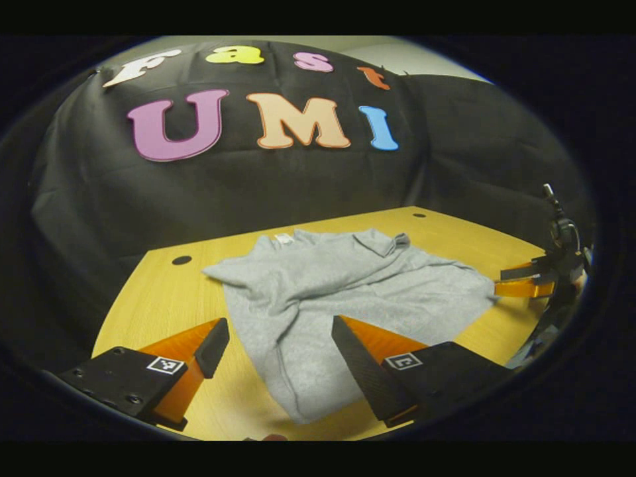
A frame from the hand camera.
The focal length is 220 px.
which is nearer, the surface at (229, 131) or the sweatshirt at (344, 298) the sweatshirt at (344, 298)
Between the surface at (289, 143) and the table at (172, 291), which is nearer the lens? the table at (172, 291)
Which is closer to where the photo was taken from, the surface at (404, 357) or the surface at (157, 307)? the surface at (404, 357)
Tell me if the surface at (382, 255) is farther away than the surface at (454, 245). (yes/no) no
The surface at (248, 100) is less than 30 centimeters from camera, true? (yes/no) no
